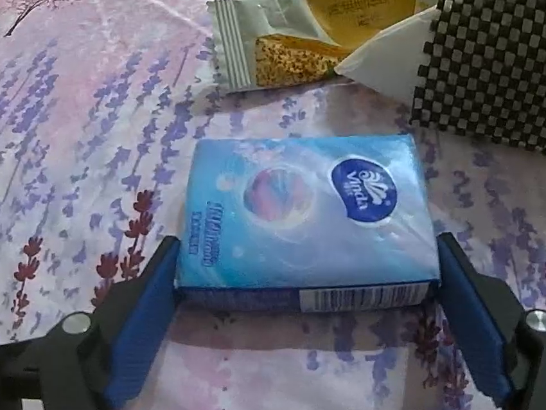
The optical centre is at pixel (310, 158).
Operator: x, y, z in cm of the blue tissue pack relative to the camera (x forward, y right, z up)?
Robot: (11.7, -0.2, -2.4)
